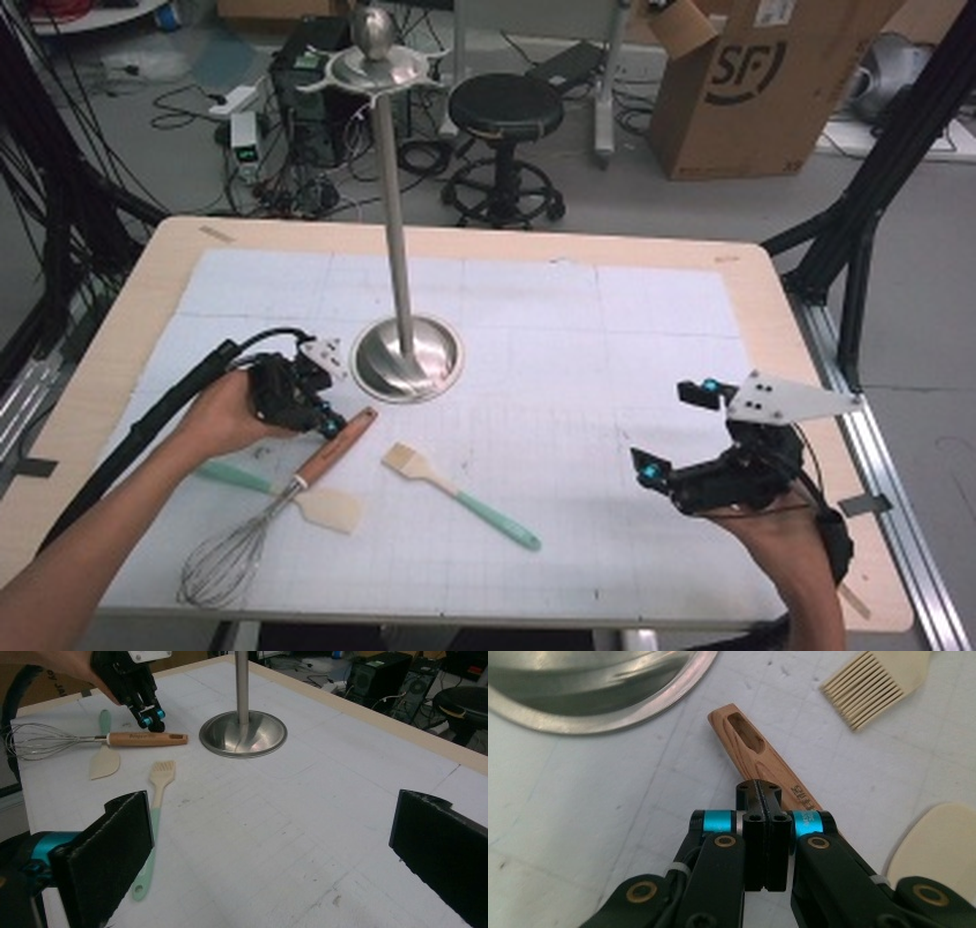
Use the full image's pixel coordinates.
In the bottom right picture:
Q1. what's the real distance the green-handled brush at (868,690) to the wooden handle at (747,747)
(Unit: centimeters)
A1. ~7.5 cm

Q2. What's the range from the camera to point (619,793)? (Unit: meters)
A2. ~0.121 m

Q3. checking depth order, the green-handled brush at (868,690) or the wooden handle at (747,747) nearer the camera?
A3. the wooden handle

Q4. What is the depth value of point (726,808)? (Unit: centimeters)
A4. ~12.2 cm

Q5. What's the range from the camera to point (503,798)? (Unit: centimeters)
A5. ~11.9 cm

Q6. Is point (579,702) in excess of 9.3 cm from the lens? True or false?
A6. true

